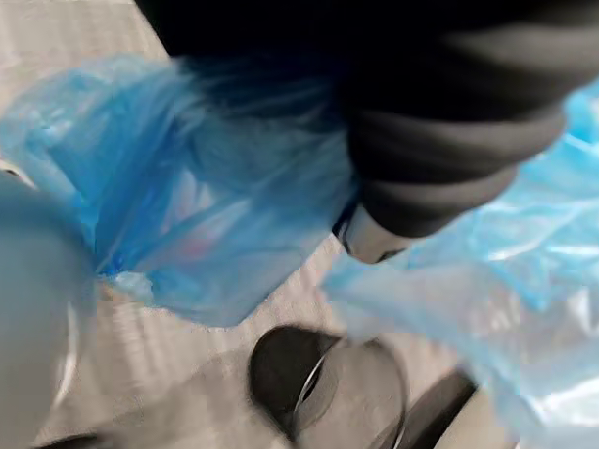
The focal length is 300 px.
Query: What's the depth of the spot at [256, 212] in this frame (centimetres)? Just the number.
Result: 8.3
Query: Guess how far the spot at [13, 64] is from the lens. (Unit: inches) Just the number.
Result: 18.1
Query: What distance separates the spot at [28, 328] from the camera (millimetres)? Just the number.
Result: 175
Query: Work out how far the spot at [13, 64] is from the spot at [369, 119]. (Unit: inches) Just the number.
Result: 25.5
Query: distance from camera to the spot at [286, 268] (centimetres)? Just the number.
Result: 9.4
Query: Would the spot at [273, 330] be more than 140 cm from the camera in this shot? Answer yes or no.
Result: No
